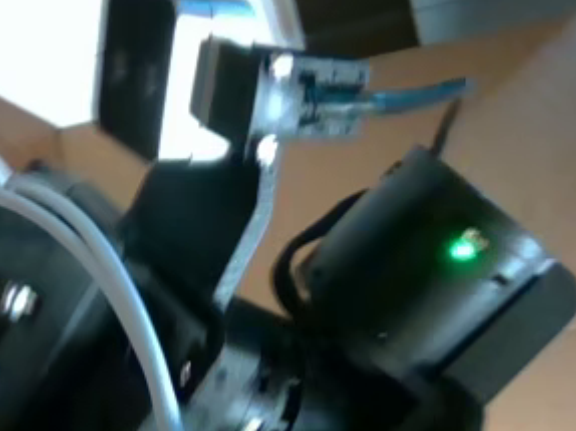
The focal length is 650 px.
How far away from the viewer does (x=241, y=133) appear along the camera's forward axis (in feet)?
0.494

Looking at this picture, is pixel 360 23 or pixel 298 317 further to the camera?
pixel 360 23

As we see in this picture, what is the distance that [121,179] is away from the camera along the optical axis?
956 millimetres

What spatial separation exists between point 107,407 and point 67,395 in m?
0.010

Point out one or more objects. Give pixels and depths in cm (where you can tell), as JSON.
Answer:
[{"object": "white cable", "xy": [145, 349]}, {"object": "green light", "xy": [458, 249], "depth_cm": 20.0}]

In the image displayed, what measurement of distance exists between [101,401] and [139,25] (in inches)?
3.67

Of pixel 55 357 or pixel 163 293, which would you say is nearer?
pixel 55 357

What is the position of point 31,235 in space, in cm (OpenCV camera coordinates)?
(-5.6, 0.4, 13.6)

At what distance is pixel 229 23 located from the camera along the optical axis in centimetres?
15.2

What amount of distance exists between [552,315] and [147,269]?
123 mm

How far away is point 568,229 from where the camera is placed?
88.5 centimetres

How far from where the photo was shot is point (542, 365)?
0.858 metres

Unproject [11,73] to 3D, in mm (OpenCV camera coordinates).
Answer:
(-330, -171, 741)

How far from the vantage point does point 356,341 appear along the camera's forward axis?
20.7 cm

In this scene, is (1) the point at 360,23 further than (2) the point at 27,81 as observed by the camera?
Yes

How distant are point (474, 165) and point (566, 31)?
21.4 cm

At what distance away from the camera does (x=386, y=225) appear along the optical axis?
0.209m

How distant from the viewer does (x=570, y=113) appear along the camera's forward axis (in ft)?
2.983
